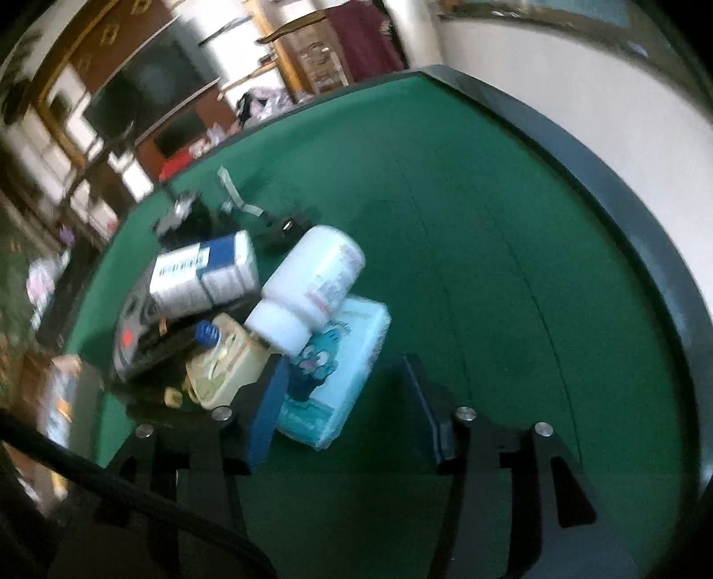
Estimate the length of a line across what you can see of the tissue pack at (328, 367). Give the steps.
Real size ≈ 3.2 cm
Edges: (303, 354), (364, 385)
Size in pixels = √((364 − 303)² + (385 − 354)²) = 68 px
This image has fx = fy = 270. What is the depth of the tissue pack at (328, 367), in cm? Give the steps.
Depth = focal length × real size ÷ size in pixels = 270 × 3.2 ÷ 68 = 12.7 cm
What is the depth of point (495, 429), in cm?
6.9
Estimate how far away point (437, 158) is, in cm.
20.0
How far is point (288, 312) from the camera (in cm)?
12.4
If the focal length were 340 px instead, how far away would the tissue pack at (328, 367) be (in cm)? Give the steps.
Depth = focal length × real size ÷ size in pixels = 340 × 3.2 ÷ 68 = 16.0 cm
